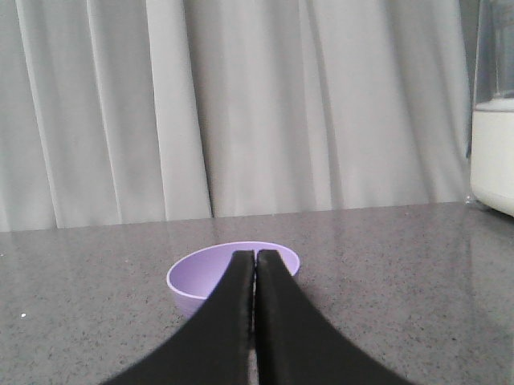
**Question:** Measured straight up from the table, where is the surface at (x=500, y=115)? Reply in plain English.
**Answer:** The surface at (x=500, y=115) is 6 in above the table.

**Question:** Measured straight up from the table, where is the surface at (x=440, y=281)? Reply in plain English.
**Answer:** Relative to the table, the height of the surface at (x=440, y=281) is 0 in.

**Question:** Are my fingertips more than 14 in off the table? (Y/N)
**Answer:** N

